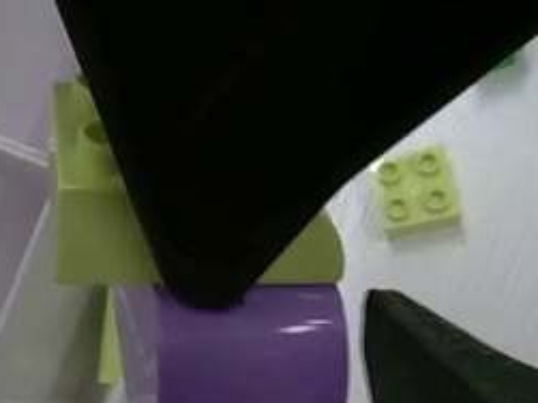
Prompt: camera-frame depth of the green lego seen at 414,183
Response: 34.9 cm

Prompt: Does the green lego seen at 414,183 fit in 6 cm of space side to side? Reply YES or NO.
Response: YES

